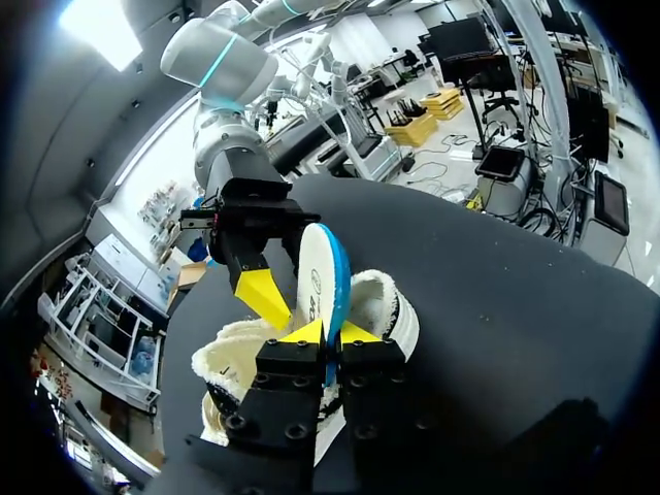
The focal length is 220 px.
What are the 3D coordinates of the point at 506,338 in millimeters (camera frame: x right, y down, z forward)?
(128, 71, 109)

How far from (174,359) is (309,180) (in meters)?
0.571

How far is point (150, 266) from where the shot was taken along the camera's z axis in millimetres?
3120

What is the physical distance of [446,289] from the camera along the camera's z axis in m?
0.169

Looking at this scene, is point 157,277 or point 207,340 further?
point 157,277

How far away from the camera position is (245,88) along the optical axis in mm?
209

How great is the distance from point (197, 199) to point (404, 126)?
3.767 metres

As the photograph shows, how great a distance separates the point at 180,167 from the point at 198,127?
15.053 feet

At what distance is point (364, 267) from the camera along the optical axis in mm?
243

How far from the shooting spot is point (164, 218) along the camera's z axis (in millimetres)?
3575

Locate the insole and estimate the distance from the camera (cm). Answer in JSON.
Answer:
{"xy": [321, 273], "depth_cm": 11.0}

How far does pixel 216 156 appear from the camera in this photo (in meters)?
0.200

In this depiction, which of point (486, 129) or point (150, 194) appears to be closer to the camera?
point (486, 129)

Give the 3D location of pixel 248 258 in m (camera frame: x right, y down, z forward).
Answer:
(-0.055, 0.011, 0.134)

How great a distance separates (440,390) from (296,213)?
18.7 centimetres

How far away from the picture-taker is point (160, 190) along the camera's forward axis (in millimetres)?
3385

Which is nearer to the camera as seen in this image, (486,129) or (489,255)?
(489,255)

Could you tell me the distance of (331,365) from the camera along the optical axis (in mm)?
94
